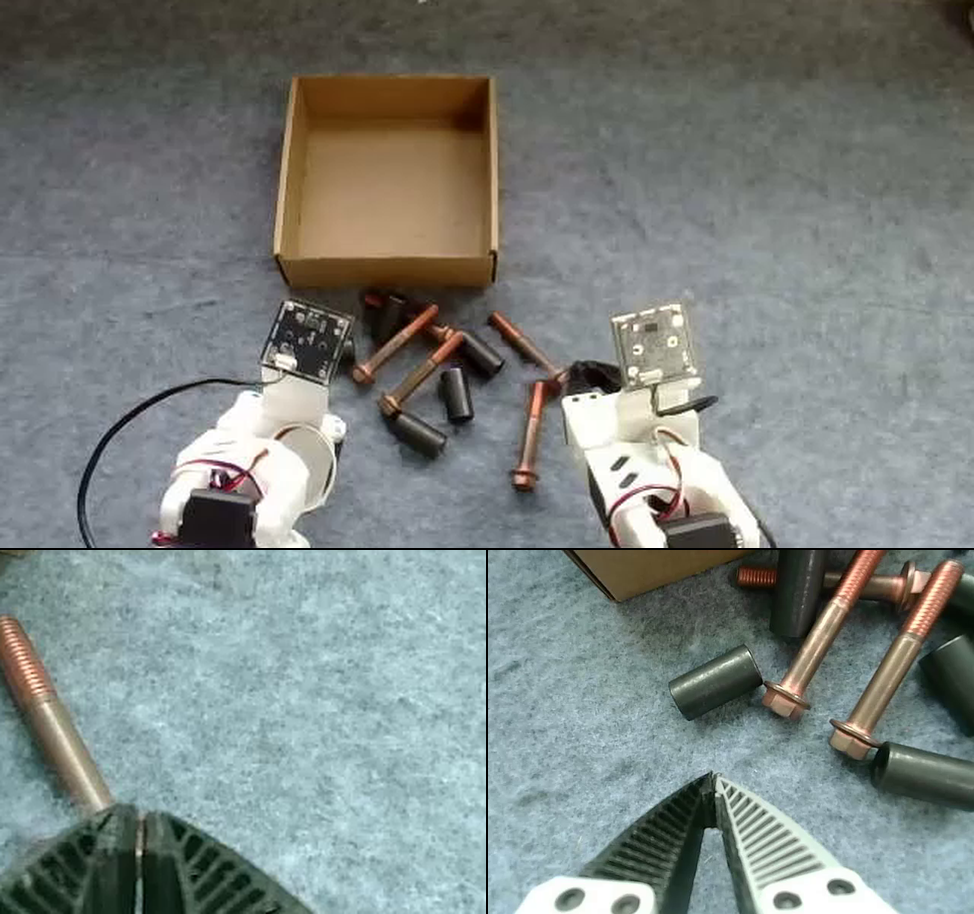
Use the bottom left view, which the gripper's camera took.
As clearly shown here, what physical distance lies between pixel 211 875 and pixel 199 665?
0.280 ft

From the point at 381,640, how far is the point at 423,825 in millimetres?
49

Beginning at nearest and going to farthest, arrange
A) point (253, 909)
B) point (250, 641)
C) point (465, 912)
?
1. point (253, 909)
2. point (465, 912)
3. point (250, 641)

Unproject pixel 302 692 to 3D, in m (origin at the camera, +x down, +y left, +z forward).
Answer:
(-0.010, -0.015, 0.186)

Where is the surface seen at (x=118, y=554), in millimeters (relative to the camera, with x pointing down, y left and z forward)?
(-49, 34, 198)

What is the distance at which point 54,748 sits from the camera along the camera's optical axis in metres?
0.170

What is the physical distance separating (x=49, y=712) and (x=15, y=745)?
1.3 centimetres

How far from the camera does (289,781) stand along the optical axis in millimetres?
177

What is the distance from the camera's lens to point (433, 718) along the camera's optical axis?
0.186 meters

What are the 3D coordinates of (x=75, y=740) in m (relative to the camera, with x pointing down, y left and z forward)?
(0.002, 0.039, 0.171)

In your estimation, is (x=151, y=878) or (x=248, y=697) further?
(x=248, y=697)

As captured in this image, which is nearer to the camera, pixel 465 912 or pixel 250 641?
pixel 465 912

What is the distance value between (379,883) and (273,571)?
8.6 centimetres

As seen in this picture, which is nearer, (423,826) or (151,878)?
(151,878)

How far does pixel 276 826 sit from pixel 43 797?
55 mm

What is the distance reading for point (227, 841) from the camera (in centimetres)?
17.1

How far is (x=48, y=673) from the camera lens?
183 millimetres

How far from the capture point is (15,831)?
168 mm

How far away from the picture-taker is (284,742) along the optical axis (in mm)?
181

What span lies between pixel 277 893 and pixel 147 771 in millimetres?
77

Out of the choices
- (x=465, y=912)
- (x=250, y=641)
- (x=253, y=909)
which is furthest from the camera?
(x=250, y=641)

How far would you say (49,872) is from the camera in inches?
4.26

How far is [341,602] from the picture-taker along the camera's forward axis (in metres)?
0.197
